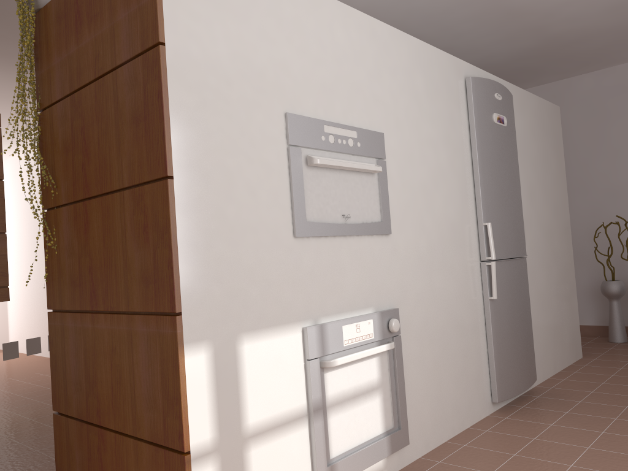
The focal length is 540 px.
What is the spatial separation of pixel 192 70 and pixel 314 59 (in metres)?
0.61

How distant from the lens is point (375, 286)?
231 cm

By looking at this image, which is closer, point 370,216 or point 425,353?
point 370,216

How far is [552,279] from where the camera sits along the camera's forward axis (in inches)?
154

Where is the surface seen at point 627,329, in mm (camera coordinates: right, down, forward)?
(2872, 862, 4979)

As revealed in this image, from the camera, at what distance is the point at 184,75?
1.66m

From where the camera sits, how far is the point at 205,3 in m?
1.75

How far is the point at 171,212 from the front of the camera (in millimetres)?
1590

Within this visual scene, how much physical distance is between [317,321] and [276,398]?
33 cm

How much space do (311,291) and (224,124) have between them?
68 cm

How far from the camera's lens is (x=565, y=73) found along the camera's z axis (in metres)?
5.15

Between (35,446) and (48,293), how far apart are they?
136cm

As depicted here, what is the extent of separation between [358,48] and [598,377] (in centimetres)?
276

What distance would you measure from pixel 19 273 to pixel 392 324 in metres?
6.09

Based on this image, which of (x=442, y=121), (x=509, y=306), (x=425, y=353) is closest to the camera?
(x=425, y=353)

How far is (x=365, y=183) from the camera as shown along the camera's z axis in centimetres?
230

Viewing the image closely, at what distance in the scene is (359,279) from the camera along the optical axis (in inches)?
87.8

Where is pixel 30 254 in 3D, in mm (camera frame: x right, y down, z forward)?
(-3439, 235, 6608)

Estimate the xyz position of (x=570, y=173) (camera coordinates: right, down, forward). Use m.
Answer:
(2.49, -0.61, 5.30)

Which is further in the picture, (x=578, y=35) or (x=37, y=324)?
(x=37, y=324)

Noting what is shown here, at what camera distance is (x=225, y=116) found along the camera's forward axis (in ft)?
5.82

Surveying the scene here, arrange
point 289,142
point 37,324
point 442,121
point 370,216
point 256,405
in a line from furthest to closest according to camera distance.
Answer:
1. point 37,324
2. point 442,121
3. point 370,216
4. point 289,142
5. point 256,405

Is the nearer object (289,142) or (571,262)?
(289,142)
